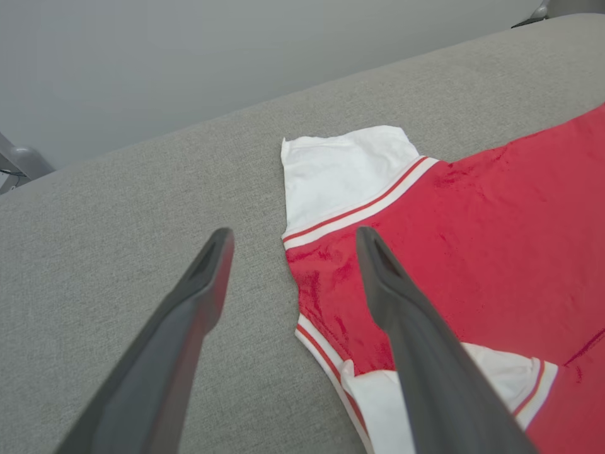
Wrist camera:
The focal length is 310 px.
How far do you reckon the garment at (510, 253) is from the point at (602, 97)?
Approx. 11.5 in.
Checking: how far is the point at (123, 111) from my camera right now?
Approx. 20.5 in.
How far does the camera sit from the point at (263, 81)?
Approx. 23.0 in.
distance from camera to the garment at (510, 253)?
Approx. 10.4 in.
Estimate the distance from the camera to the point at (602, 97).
Approx. 14.9 in.
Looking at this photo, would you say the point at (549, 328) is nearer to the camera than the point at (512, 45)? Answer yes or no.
Yes.
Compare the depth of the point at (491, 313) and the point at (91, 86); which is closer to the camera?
The point at (491, 313).
